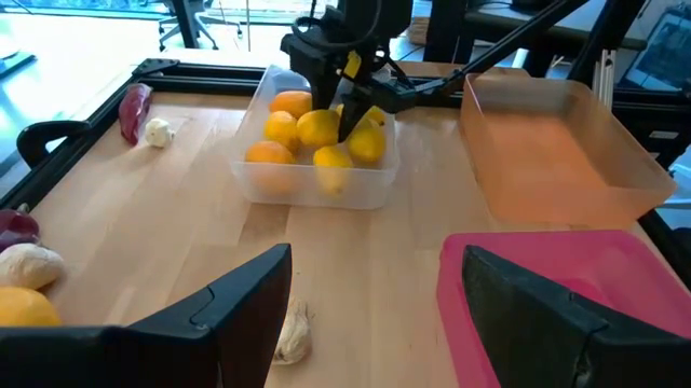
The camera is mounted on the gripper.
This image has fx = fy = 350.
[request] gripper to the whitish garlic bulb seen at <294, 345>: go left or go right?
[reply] It's left for the whitish garlic bulb seen at <294, 345>.
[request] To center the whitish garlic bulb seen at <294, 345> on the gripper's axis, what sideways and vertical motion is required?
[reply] The alignment correction needed for the whitish garlic bulb seen at <294, 345> in the end effector's frame is 52 mm to the left and 142 mm down.
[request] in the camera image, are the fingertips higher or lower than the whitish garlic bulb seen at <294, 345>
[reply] The fingertips are higher in the camera image.
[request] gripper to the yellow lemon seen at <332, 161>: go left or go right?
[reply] It's left for the yellow lemon seen at <332, 161>.
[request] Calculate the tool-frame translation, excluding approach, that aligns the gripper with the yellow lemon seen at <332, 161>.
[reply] To center the yellow lemon seen at <332, 161> on the tool axis, the gripper moves 30 mm to the left and 42 mm down.
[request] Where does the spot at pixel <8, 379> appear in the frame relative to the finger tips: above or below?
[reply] The spot at pixel <8, 379> appears below the finger tips in the frame.
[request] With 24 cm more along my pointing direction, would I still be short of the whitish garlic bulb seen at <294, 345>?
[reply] nope
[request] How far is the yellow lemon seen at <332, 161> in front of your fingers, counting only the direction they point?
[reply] Roughly 292 mm.
